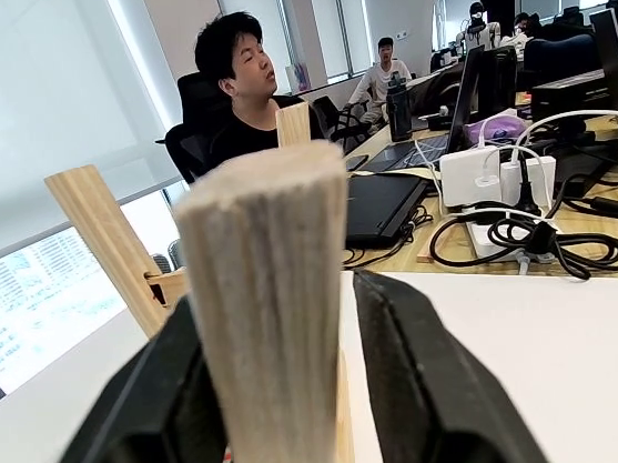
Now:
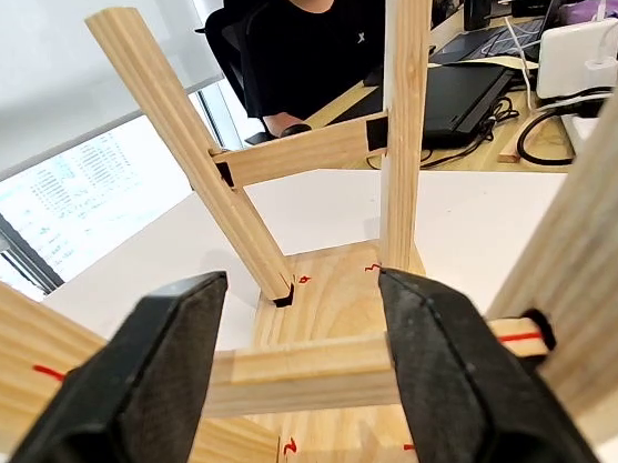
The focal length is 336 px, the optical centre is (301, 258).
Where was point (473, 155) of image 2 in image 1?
[397, 256]
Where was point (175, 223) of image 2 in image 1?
[124, 327]
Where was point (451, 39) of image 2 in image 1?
[381, 149]
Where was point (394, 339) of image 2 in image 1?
on the gripper
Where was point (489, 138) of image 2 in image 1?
[410, 240]
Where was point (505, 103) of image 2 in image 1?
[421, 210]
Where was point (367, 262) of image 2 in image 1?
hidden
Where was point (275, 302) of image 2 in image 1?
hidden
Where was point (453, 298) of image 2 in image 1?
on the gripper
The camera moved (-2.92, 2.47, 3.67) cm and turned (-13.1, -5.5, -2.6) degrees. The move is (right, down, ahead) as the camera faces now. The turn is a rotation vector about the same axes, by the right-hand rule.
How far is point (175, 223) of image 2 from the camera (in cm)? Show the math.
Match in image 1: (124, 327)
Lens distortion: small
Corrected for the turn = (124, 327) rotated by (13.1, 5.5, 2.6) degrees = (165, 241)
Disparity in y = 241 − 223 = 18 px
Pixels from centre = 241 − 258 = -17 px
Depth = (focal length × move down − pixels from centre × move ahead) ÷ disparity = (336 × 2.47 − (-17) × 3.67) ÷ 18 = (829.92 − (-62.39)) ÷ 18 = 892.31 ÷ 18 = 49.6 cm
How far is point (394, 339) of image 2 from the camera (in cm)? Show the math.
Match in image 1: it moves with the camera, so can't triangulate
Depth ≈ 9.0 cm
